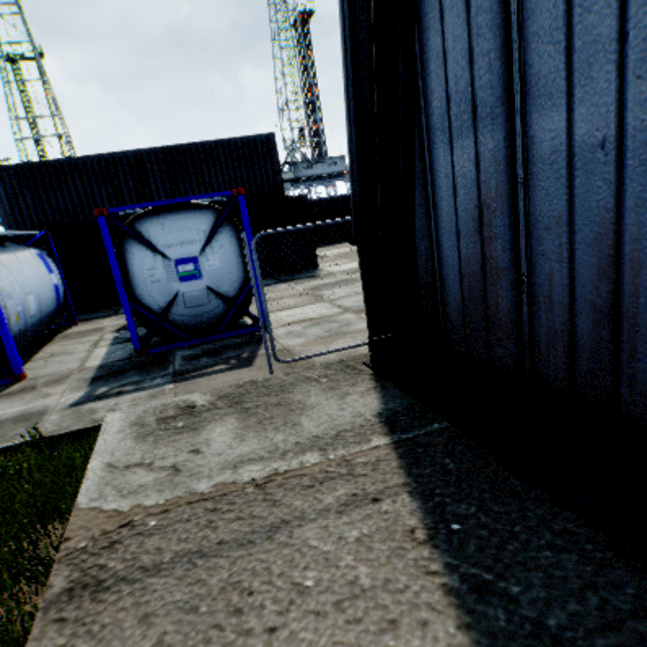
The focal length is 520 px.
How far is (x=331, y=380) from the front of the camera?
19.6 feet

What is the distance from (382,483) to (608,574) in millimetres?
1529

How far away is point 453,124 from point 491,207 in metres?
0.77

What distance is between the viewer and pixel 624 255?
2.79 m

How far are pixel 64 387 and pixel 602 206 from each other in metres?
9.38

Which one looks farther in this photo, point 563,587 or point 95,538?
point 95,538

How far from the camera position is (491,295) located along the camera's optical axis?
13.4 feet

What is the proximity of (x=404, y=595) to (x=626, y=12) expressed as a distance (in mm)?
2983

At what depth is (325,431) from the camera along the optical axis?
460 cm

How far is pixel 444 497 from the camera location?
326 cm

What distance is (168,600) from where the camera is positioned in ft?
8.91

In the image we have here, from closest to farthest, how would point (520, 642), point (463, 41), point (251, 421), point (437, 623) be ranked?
point (520, 642) → point (437, 623) → point (463, 41) → point (251, 421)

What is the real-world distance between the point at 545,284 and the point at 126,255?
9.47 metres

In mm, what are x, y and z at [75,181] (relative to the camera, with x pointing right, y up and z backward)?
(-10622, 5939, -23437)

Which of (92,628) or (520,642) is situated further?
(92,628)

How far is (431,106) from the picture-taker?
14.6 ft

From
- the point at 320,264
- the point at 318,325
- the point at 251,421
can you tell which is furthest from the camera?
the point at 320,264

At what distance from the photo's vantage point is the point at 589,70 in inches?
112

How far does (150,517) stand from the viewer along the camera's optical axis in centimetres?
361

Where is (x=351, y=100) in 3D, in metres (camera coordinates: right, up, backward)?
(0.27, 2.06, -5.14)

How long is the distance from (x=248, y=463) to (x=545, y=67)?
3397 mm

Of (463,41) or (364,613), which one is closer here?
(364,613)

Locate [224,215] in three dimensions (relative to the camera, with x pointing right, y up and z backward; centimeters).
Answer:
(-208, 219, -1131)
